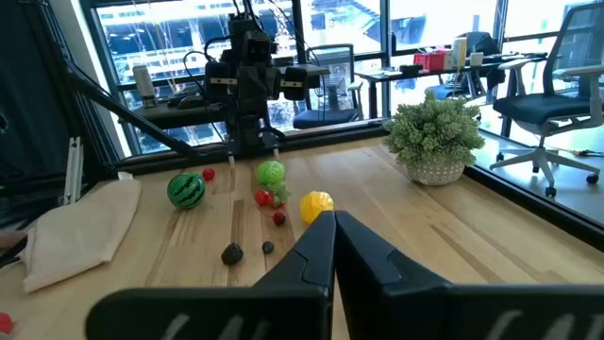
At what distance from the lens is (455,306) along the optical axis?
1.35 inches

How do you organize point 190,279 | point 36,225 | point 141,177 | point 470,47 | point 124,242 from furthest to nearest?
point 470,47
point 141,177
point 36,225
point 124,242
point 190,279

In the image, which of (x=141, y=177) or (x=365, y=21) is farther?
(x=365, y=21)

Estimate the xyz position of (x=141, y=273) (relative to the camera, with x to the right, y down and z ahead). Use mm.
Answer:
(-200, 125, 372)

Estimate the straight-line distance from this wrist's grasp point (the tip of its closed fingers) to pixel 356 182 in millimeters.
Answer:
445

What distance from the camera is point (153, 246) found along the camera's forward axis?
422mm

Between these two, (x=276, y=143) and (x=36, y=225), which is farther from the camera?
(x=276, y=143)

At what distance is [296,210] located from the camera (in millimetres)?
478

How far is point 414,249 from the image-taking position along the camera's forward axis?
0.367 meters

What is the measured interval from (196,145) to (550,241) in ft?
2.404

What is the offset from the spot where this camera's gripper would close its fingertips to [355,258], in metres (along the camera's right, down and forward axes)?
(0.002, 0.002, -0.036)

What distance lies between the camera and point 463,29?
10.689 ft

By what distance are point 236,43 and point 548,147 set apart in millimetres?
2602

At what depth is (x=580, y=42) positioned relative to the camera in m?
1.716

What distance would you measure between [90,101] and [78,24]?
2.779 meters

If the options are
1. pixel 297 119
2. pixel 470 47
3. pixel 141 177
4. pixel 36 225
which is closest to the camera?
pixel 36 225

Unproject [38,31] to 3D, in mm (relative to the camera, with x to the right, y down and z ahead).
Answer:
(-531, -278, 604)

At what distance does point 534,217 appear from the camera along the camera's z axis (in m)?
0.403

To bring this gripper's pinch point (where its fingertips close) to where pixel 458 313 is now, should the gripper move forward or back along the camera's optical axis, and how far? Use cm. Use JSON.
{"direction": "back", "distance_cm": 7.5}

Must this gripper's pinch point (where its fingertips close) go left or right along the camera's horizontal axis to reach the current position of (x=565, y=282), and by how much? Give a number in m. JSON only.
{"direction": "right", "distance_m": 0.250}

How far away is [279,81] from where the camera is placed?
1.958ft

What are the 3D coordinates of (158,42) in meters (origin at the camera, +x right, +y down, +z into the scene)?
(-1.422, -1.255, 2.948)

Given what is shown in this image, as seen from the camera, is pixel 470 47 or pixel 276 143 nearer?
pixel 276 143

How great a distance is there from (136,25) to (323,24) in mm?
1810

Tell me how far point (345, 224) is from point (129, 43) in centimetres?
354.4

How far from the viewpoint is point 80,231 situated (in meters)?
0.453

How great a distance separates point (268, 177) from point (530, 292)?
54.9cm
